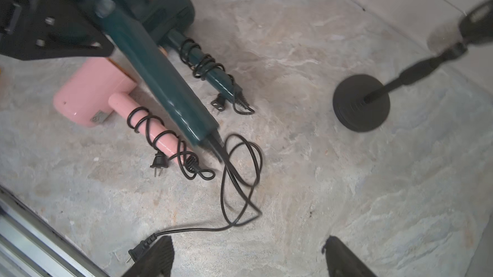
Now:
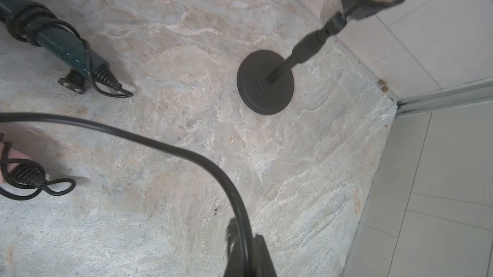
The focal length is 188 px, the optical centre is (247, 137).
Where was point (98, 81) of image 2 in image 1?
[236, 102]
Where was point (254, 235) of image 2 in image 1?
[345, 243]
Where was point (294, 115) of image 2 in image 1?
[388, 133]
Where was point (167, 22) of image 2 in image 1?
[278, 57]
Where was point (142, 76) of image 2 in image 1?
[259, 99]
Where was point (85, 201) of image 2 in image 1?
[218, 188]
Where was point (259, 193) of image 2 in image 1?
[351, 205]
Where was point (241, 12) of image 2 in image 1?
[337, 43]
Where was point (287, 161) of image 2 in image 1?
[380, 178]
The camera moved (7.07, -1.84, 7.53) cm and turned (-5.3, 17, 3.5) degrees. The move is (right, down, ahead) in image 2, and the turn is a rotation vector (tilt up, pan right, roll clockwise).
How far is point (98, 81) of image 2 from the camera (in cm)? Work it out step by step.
Same point in image 1: (236, 102)
Lens distortion: small
Without the rotation = (236, 102) rotated by (5.3, -17, -3.5) degrees = (173, 83)
Parallax in x = 173 - 98 = 75 px
Pixels from centre = 173 - 247 = -74 px
Depth = (focal length × move right - pixels from centre × move ahead) / parallax = (188 × 7.07 - (-74) × 7.53) / 75 = (1329.16 - (-557.22)) / 75 = 1886.38 / 75 = 25.2 cm
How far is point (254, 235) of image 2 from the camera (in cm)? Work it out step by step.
Same point in image 1: (345, 243)
Lens distortion: small, but non-square pixels can throw off triangulation
Depth by eye ≈ 33.8 cm
